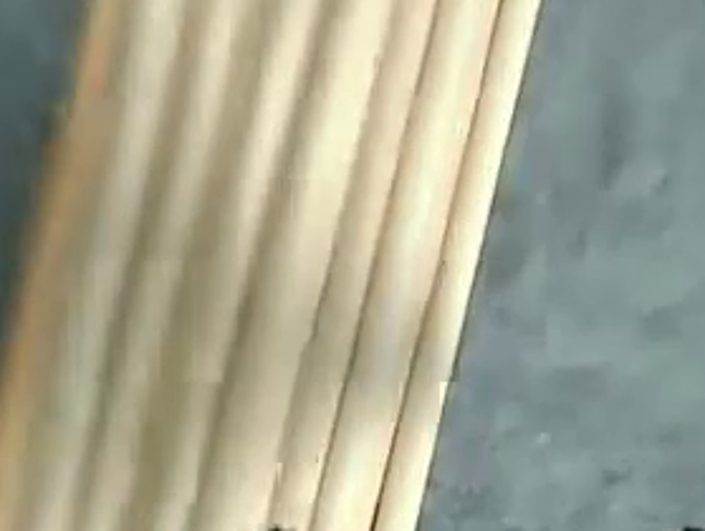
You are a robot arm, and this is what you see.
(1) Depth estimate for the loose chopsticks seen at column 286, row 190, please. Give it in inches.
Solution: Around 6.5 in.
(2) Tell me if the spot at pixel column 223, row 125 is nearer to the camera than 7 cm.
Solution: No.
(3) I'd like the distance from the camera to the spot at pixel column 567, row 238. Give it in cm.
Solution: Around 17.4 cm.
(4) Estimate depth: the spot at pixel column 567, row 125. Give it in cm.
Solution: Around 17.6 cm.
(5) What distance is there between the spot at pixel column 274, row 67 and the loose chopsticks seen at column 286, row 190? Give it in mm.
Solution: Around 18 mm.
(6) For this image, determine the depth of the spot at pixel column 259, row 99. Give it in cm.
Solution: Around 16.5 cm.
